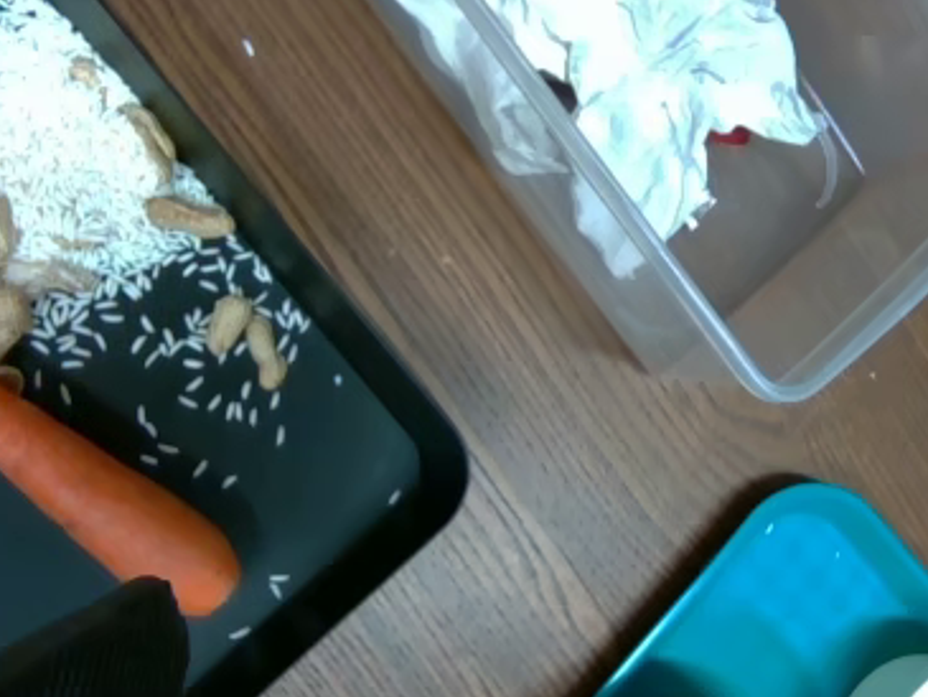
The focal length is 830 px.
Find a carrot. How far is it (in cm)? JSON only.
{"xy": [123, 517], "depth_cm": 26.3}
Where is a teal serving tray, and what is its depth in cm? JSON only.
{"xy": [812, 601], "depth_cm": 38.6}
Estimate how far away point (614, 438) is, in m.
0.359
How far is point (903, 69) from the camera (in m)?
0.365
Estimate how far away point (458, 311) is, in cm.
33.9
